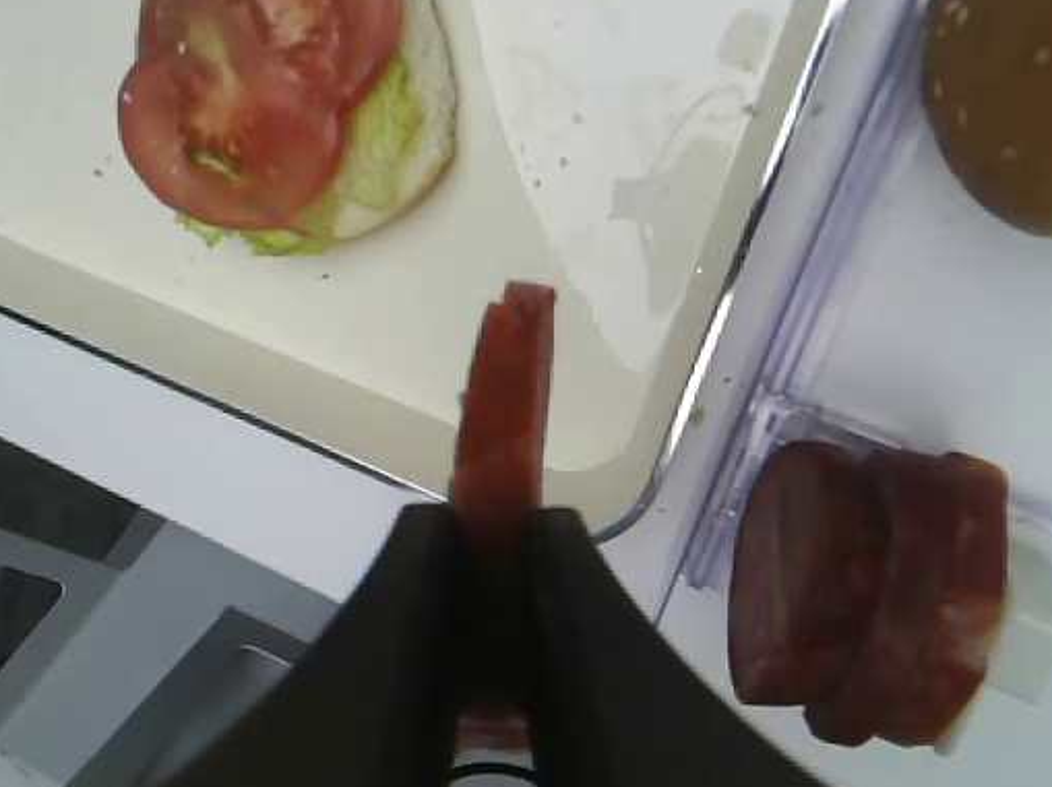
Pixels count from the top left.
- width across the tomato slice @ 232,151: 4 cm
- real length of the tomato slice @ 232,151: 6 cm
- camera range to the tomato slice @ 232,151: 25 cm
